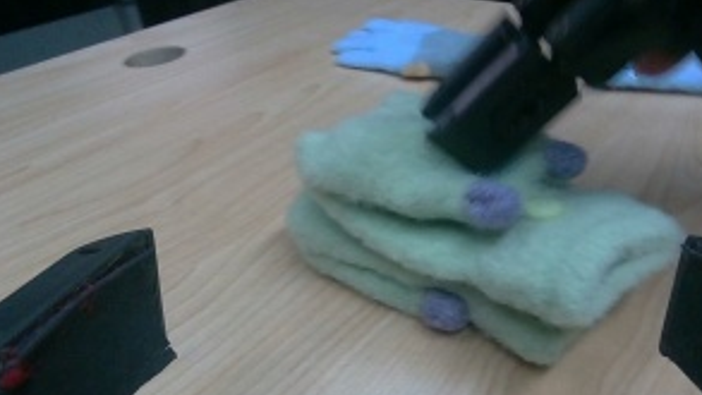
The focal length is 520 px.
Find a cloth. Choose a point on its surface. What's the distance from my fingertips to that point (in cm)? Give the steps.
Where the fingertips would meet: pixel (408, 269), depth ≈ 11.4 cm
Cloth: pixel (521, 266), depth ≈ 14.5 cm
Ahead = object depth − fingertip depth = 14.5 − 11.4 = 3.1 cm
Right of the fingertips ≈ 3.4 cm
Down from the fingertips ≈ 0.1 cm
Straight-line distance = √(ahead² + right² + down²) = √(3.1² + 3.4² + 0.1²) = 4.6 cm
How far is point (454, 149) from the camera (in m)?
0.155
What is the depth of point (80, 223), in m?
0.237
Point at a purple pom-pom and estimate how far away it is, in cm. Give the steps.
Position in the image: (444, 305)
Opposite edges: (422, 311), (468, 311)
Span in pixels = 468 − 422 = 46 px
Actual span ≈ 1.4 cm
Distance = focal length × actual span ÷ span in pixels = 520 × 1.4 ÷ 46 = 15.8 cm
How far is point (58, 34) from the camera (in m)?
1.537
